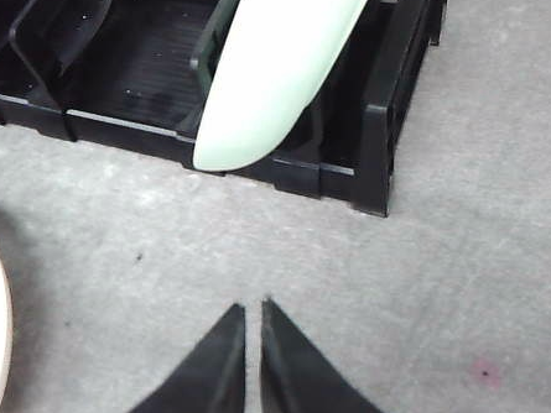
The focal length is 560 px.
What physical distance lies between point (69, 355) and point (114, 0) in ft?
0.654

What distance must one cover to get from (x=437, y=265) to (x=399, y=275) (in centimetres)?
1.7

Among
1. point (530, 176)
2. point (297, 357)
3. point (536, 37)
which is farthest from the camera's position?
point (536, 37)

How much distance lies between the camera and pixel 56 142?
1.022ft

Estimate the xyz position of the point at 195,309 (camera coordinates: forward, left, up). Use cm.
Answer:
(25.2, 3.6, -4.6)

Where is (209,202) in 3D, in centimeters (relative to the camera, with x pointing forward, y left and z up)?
(27.7, 3.3, 0.2)

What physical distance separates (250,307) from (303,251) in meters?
0.035

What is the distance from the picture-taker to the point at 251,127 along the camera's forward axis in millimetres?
170

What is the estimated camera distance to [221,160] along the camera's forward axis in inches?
7.50

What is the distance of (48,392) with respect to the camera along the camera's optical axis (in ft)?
0.802

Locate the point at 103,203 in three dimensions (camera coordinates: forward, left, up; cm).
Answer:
(28.7, 8.9, 0.2)

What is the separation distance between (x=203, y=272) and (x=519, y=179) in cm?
14.9

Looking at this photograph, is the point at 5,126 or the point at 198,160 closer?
the point at 198,160

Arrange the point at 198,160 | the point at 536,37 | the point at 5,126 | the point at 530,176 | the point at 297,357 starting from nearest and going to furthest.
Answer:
the point at 297,357 < the point at 198,160 < the point at 530,176 < the point at 536,37 < the point at 5,126

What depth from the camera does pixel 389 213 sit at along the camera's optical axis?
10.19 inches

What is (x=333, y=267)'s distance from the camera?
25.1 centimetres

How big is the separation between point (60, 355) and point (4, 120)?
150mm

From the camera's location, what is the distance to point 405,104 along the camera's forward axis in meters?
0.257

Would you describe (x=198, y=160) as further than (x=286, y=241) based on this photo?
No

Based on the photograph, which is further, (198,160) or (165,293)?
(165,293)

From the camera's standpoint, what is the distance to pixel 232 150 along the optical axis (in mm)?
182

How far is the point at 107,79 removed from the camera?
1.054ft
